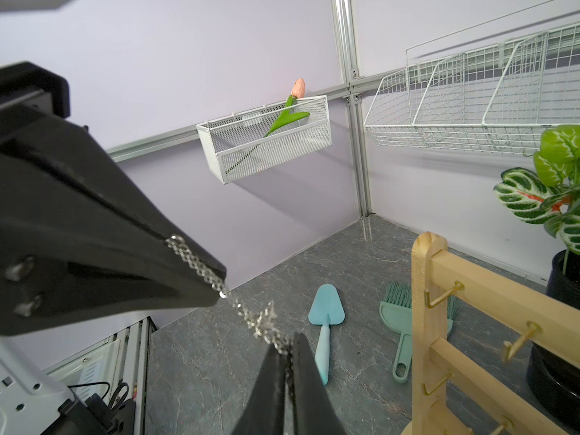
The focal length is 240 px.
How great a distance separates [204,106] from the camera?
55.2 cm

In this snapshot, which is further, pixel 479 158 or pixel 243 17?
pixel 243 17

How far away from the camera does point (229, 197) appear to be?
637mm

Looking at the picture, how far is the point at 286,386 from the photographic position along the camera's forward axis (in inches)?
3.11

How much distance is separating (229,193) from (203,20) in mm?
359

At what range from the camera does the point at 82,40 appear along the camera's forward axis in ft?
1.41

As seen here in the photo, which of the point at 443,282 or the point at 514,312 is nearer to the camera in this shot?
the point at 514,312

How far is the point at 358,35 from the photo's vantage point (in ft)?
2.10

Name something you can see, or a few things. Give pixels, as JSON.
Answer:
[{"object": "silver necklace", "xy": [254, 319]}]

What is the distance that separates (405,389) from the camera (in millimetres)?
365

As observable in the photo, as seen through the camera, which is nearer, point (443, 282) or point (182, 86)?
point (443, 282)

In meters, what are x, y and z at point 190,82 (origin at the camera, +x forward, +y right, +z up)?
(0.526, -0.221, 0.279)

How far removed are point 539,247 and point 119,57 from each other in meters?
0.86

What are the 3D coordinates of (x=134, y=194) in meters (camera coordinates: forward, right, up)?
(0.084, -0.055, 0.008)

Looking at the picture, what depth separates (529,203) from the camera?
268 millimetres

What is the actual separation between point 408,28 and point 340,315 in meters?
0.59

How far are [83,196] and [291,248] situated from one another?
70.8 cm

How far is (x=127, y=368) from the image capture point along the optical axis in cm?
50.0
